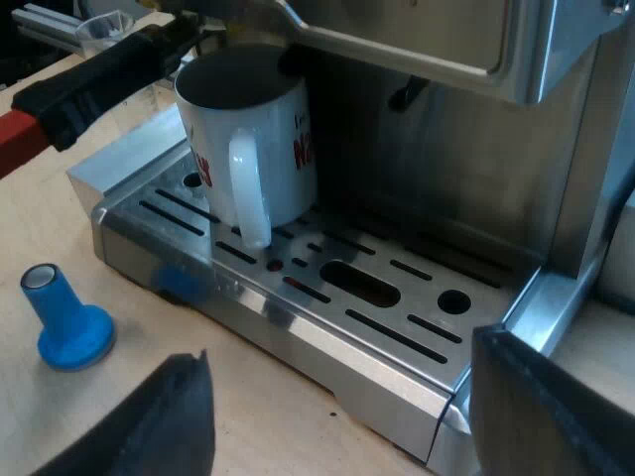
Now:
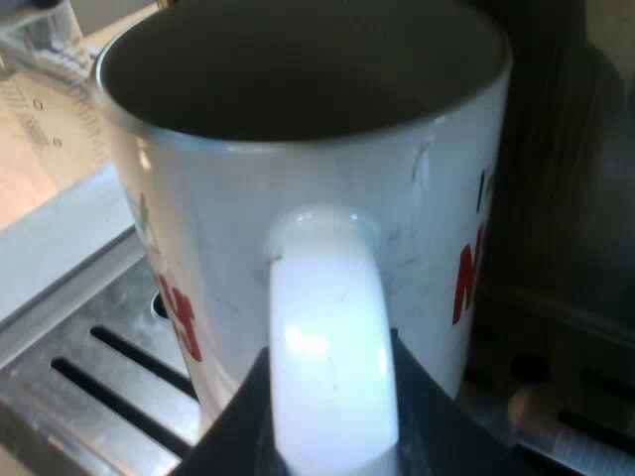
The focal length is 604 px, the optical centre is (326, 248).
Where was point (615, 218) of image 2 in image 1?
[367, 144]
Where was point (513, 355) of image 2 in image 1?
[335, 202]
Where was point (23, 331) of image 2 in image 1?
[122, 191]
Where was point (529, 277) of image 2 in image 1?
[345, 171]
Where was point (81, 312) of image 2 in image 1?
[149, 184]
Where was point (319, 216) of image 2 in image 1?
[245, 130]
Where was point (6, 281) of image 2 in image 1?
[108, 171]
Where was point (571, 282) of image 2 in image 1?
[359, 172]
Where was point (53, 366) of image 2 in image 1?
[140, 204]
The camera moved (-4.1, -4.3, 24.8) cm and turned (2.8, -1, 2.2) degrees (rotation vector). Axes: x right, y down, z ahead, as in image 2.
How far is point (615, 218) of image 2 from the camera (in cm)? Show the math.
In image 1: (367, 144)
Lens distortion: small
Corrected for the turn = (367, 144) rotated by (-2.8, 1, -2.2) degrees = (374, 172)
Disparity in x = 374 - 615 = -241 px
Pixels from centre = 374 - 326 = 48 px
Depth = (focal length * move right - pixels from centre * move ahead) / disparity = (604 * (-4.1) - 48 * 24.8) / (-241) = (-2476.4 - 1190.4) / (-241) = -3666.8 / (-241) = 15.2 cm
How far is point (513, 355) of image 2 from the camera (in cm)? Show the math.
In image 1: (335, 202)
Lens distortion: small
Corrected for the turn = (335, 202) rotated by (-2.8, 1, -2.2) degrees = (344, 231)
Disparity in x = 344 - 513 = -169 px
Pixels from centre = 344 - 326 = 18 px
Depth = (focal length * move right - pixels from centre * move ahead) / disparity = (604 * (-4.1) - 18 * 24.8) / (-169) = (-2476.4 - 446.4) / (-169) = -2922.8 / (-169) = 17.3 cm
